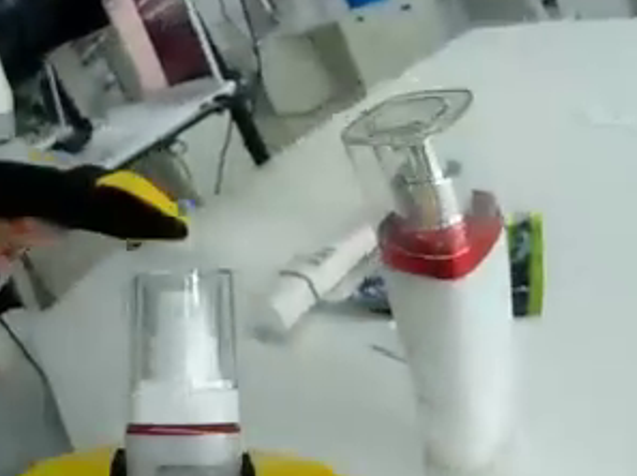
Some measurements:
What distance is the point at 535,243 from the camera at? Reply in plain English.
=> It's 31.9 cm away.
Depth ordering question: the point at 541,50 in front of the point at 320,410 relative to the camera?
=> No
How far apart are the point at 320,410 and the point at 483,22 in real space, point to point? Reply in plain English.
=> I'd say 204.4 cm.
